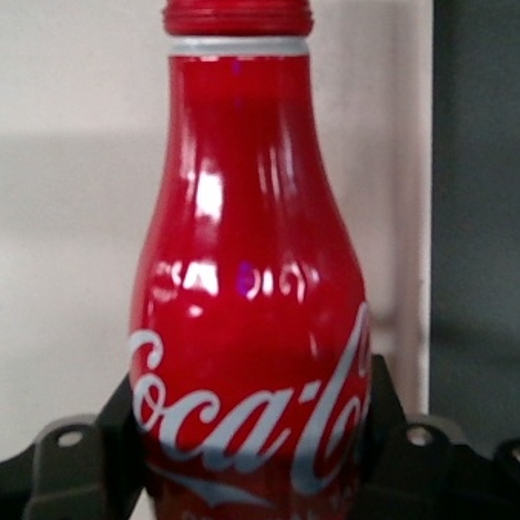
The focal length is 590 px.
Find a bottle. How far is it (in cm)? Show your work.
Position in the image: (247, 348)
Opposite edges: (148, 236), (347, 236)
Apparent size = 347 - 148 = 199 px
Actual size ≈ 4.1 cm
Distance from the camera = focal length · actual size / apparent size = 590 · 4.1 / 199 = 12.2 cm
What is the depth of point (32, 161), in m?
0.197
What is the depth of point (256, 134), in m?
0.112
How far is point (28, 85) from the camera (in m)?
0.194
